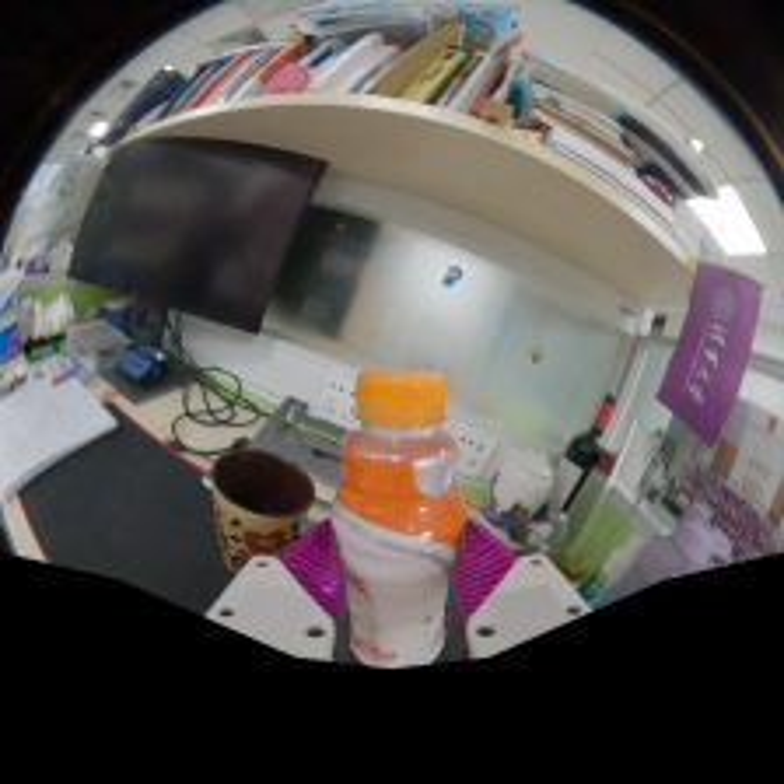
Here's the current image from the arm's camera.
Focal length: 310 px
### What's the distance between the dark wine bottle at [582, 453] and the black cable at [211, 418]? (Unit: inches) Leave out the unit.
25.1

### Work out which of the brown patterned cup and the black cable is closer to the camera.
brown patterned cup

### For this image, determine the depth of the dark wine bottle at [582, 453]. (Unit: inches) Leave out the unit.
17.4

